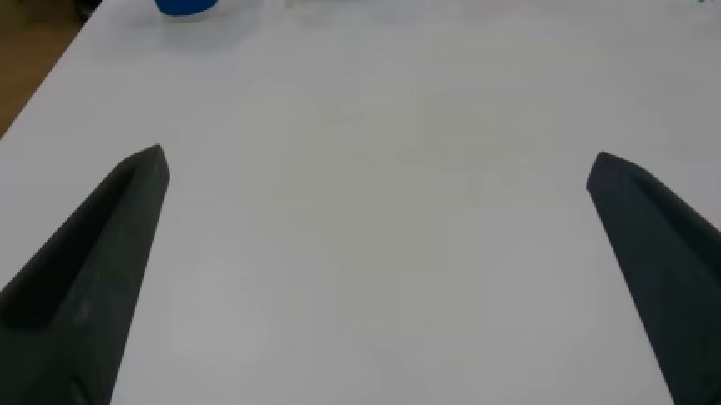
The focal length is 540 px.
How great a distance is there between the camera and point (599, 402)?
22.8 centimetres

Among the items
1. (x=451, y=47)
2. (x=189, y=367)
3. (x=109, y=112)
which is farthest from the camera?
(x=451, y=47)

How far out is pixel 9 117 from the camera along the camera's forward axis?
1663mm

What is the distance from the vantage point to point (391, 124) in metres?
0.37

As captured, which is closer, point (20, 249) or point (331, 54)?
point (20, 249)

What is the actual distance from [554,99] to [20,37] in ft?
7.64

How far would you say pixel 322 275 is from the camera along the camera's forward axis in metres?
0.28

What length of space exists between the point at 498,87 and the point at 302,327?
23.6 centimetres

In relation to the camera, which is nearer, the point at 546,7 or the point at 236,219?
the point at 236,219

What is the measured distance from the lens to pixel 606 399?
0.23m

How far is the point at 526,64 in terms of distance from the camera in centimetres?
41.5

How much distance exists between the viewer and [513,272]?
27.6 cm

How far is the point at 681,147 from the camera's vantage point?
13.38 inches

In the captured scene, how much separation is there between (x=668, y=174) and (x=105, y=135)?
1.196 feet

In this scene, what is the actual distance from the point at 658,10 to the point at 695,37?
1.94 inches

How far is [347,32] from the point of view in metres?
0.46

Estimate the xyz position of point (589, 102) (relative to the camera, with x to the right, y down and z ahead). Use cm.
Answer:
(15.7, -6.9, 37.7)

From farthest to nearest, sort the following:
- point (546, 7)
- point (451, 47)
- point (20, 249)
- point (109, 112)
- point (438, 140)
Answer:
point (546, 7) > point (451, 47) > point (109, 112) > point (438, 140) > point (20, 249)

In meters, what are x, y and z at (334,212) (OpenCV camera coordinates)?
(-0.015, 0.006, 0.310)

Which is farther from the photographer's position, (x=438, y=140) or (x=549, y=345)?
(x=438, y=140)

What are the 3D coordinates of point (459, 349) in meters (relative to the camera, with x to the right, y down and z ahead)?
(0.044, 0.066, 0.246)

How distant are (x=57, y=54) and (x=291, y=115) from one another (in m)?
1.97

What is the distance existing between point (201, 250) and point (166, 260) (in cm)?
1.9
